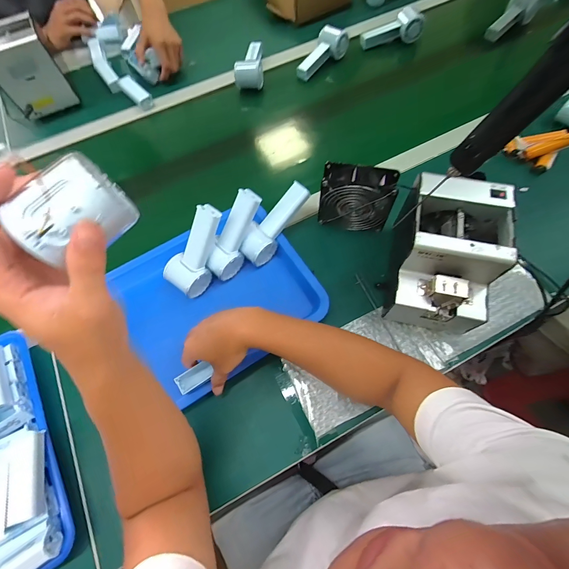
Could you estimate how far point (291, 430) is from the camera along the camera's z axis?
45.0cm

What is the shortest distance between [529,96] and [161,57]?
0.794 meters

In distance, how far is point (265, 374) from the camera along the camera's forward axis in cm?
47.8

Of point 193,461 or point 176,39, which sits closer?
point 193,461

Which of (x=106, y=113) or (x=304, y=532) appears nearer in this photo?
(x=304, y=532)

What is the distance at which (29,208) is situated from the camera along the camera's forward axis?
183mm

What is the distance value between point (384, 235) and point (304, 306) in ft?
0.631

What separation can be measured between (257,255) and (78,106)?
65.9 centimetres

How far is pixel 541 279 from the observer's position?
0.506 m

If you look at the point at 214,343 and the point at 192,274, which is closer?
the point at 214,343

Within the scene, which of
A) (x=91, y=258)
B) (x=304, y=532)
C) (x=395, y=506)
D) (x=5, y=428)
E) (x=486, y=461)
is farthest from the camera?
(x=5, y=428)

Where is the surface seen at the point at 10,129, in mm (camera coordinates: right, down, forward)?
(-675, -382, 770)

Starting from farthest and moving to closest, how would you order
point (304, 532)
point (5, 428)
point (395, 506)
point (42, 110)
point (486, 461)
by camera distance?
point (42, 110) > point (5, 428) > point (304, 532) > point (395, 506) > point (486, 461)

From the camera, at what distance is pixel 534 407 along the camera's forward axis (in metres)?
1.019

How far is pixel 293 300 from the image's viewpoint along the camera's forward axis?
53.7 cm

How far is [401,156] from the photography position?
0.612 metres

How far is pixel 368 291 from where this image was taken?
521mm

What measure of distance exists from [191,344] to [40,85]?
72.9 centimetres

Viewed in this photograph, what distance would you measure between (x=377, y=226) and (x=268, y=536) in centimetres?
54.6

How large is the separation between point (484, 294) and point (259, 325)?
1.015ft

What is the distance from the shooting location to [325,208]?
538mm

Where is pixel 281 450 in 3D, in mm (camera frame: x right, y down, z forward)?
(-5, 236, 444)

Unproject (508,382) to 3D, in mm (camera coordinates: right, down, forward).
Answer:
(734, 321, 1023)
